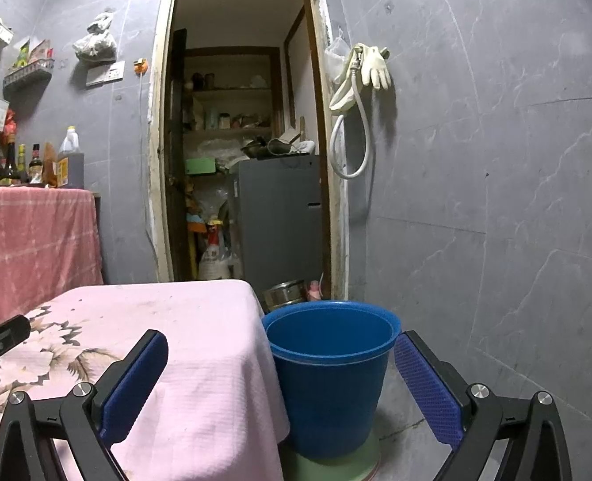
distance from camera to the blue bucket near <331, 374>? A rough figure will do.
36 centimeters

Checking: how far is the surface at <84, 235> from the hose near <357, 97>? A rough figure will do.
105 centimeters

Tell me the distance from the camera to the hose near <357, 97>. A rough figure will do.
89 centimeters

